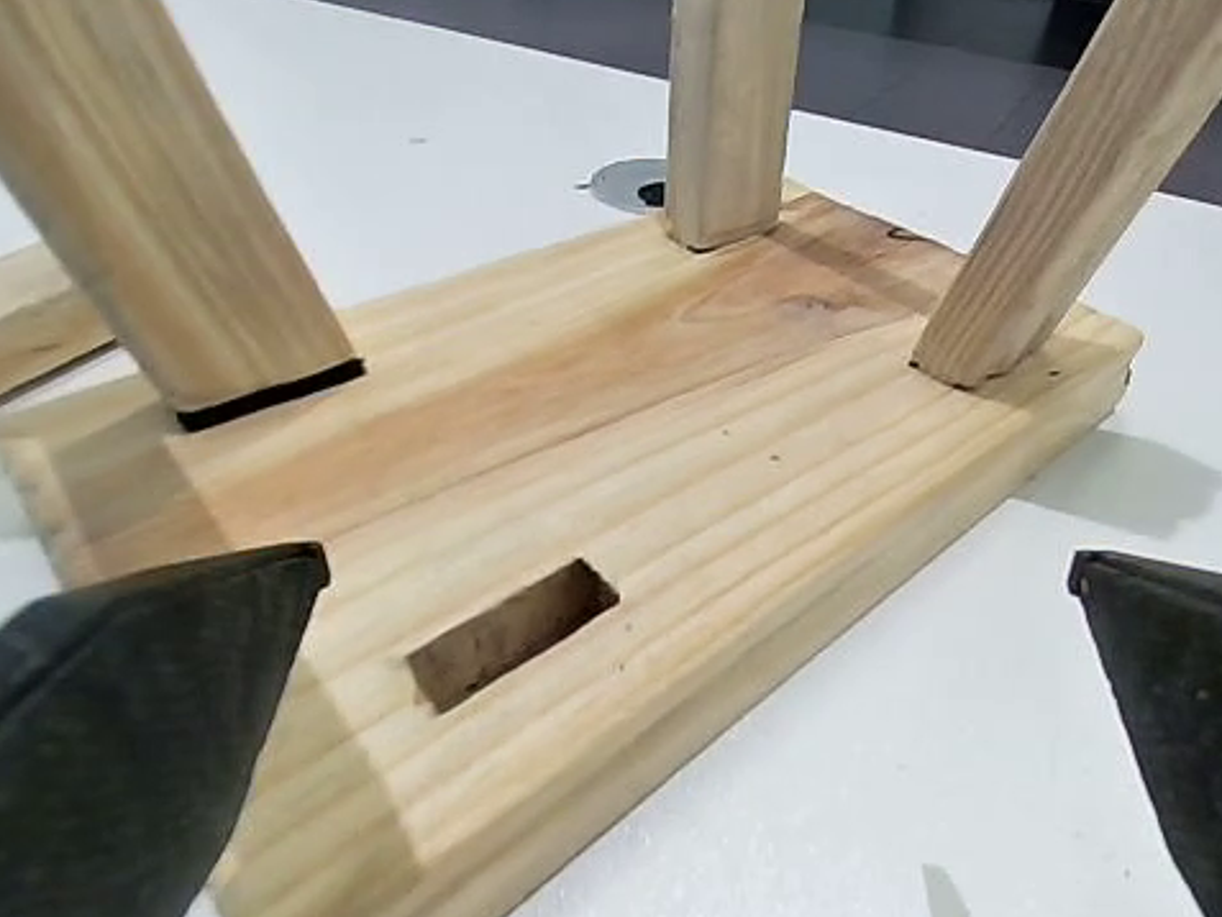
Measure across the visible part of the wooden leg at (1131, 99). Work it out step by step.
True span ≈ 2.6 cm
Edges: (1079, 62), (1188, 139)
Span in the image = √((1188 - 1079)² + (139 - 62)²) = 133 px
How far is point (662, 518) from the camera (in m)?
0.158
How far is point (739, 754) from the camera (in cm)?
14.8
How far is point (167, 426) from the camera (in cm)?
17.4
